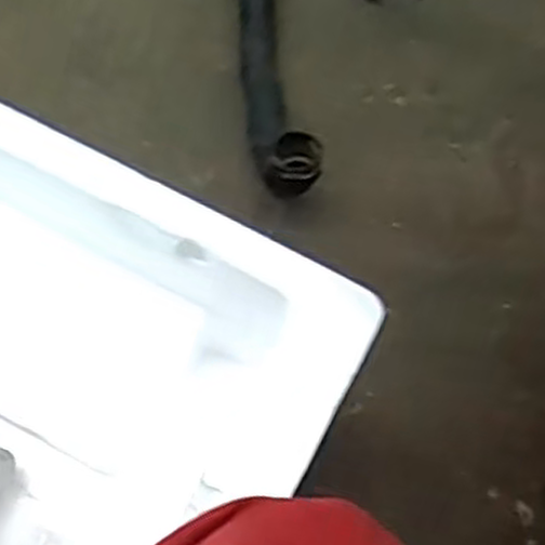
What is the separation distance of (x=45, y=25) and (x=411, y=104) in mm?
445

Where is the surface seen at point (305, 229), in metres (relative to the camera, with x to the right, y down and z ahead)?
(0.033, -0.043, 0.975)

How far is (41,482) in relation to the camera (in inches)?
26.48

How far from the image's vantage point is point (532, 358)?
0.909m

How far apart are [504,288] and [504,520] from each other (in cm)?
24.9

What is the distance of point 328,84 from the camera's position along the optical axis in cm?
105.9

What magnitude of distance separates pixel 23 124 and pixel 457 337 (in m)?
0.485

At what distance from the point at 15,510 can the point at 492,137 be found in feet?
2.237

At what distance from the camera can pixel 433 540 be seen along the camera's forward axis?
31.83 inches

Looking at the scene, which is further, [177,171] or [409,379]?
[177,171]

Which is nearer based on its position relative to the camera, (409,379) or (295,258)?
(295,258)

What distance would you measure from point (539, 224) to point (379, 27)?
0.308m

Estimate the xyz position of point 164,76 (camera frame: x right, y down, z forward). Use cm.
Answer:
(-12.8, -22.3, 103.7)

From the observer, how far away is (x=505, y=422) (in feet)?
2.870

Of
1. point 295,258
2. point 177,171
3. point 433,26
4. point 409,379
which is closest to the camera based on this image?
point 295,258

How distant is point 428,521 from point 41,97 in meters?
0.660

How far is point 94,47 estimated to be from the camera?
3.496 feet

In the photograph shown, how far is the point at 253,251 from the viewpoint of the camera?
66.2 cm

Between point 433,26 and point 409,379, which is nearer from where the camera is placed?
point 409,379

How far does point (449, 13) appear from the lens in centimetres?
112.2

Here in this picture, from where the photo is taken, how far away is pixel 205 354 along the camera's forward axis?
31.06 inches

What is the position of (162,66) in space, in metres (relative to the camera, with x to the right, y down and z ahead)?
(-0.136, -0.244, 1.081)

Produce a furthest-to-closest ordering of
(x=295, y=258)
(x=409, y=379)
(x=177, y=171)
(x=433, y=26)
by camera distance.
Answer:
(x=433, y=26) → (x=177, y=171) → (x=409, y=379) → (x=295, y=258)
